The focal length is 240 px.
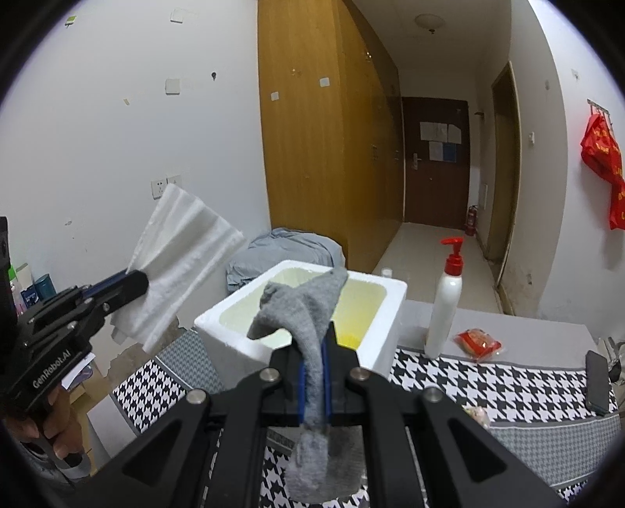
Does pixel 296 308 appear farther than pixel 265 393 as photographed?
Yes

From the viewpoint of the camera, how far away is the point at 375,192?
77.01 inches

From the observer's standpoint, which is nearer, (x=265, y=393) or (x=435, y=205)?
(x=265, y=393)

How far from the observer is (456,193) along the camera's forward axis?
3.08 meters

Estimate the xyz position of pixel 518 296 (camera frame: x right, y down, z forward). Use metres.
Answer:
(1.467, 0.218, 1.233)

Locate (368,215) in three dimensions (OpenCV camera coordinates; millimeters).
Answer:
(448, -405, 1863)

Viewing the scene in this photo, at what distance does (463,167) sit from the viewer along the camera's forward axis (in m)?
2.86

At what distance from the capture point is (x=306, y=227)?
159.7 centimetres

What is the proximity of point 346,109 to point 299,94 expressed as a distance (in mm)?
308

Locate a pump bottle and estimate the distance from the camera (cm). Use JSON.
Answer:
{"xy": [445, 309], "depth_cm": 30.5}

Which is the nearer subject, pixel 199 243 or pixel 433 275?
pixel 199 243

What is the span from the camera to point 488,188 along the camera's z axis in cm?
225.7

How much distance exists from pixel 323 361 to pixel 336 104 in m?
1.43

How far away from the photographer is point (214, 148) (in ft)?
3.75

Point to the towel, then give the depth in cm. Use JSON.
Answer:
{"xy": [184, 258], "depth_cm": 14.9}

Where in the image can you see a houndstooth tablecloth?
(508, 387)

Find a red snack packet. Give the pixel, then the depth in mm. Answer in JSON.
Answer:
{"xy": [479, 344], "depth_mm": 323}

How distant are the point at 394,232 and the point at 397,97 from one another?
1982 mm

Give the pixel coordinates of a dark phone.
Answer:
[598, 385]

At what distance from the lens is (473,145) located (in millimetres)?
2624

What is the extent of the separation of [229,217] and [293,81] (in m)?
0.96

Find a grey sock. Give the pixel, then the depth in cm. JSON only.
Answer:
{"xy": [309, 305], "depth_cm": 11.0}

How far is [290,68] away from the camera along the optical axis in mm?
1133
